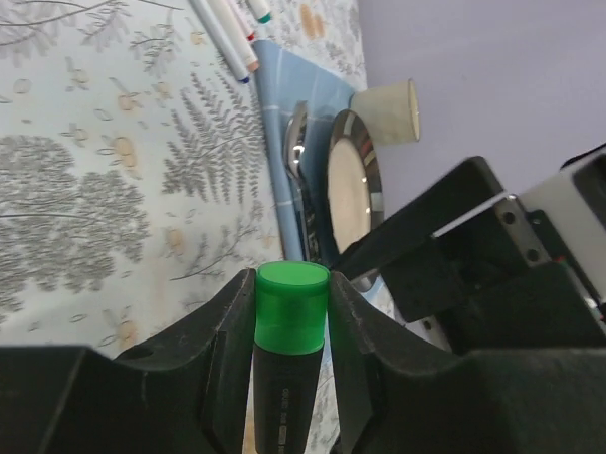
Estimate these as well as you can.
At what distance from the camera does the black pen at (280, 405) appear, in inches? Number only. 6.3
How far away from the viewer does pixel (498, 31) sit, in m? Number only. 0.634
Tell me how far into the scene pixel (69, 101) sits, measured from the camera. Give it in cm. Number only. 18.0
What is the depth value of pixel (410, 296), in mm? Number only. 226
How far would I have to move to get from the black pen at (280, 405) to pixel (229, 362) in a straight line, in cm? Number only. 9.6
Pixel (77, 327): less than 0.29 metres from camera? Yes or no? Yes.
